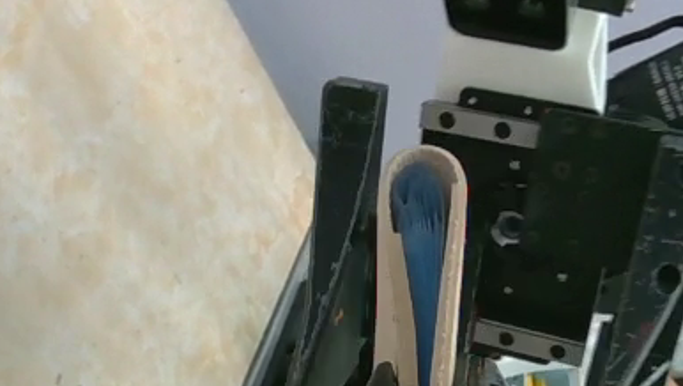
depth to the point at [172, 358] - 0.467 meters
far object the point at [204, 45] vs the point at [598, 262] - the point at [204, 45]
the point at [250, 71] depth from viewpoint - 0.700 meters
